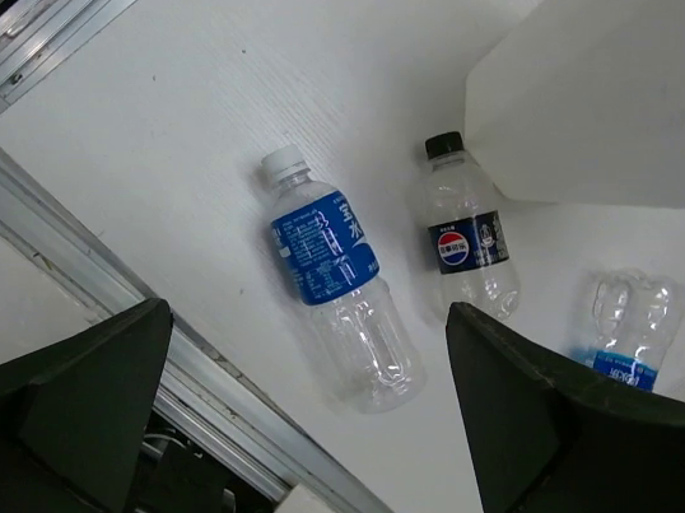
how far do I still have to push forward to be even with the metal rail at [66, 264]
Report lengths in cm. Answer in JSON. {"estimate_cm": 14.9}
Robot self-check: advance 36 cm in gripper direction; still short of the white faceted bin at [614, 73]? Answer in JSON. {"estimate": false}
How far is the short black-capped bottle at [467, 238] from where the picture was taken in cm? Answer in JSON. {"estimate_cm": 38.8}
